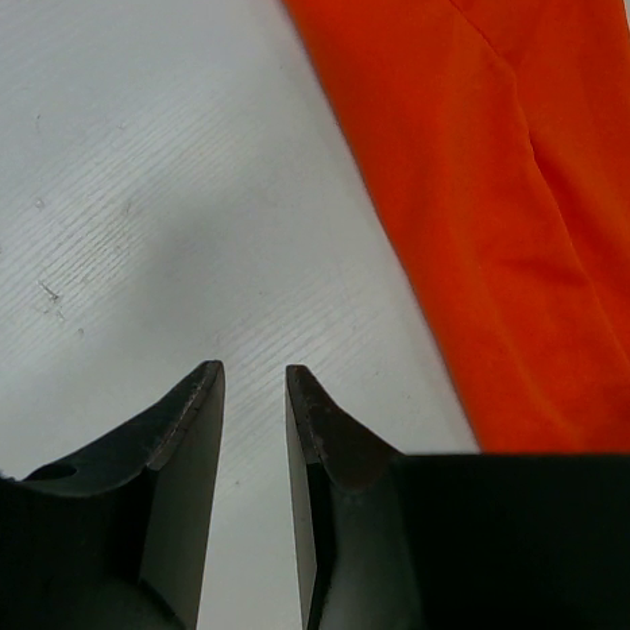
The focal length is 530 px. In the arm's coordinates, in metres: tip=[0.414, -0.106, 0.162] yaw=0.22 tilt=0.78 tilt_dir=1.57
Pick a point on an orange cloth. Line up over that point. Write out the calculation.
Orange cloth: pixel (487, 97)
Where the gripper would land: (209, 314)
Offset right in the picture ≈ 0.149 m
Offset up in the picture ≈ 0.117 m
Picture right, in the arm's axes = (cos(yaw), sin(yaw)) = (cos(0.22), sin(0.22)) = (0.976, 0.218)
Picture up, in the arm's axes = (-sin(yaw), cos(yaw)) = (-0.218, 0.976)
Move = offset right × picture right + offset up × picture up = 0.149 × (0.976, 0.218) + 0.117 × (-0.218, 0.976) = (0.120, 0.147) m
Target = tip + move = (0.414, -0.106) + (0.120, 0.147) = (0.534, 0.041) m
Length of the move = √(0.120² + 0.147²) = 0.190 m
Already lined up (within 0.02 m)? 0.190 ≥ 0.02, so no
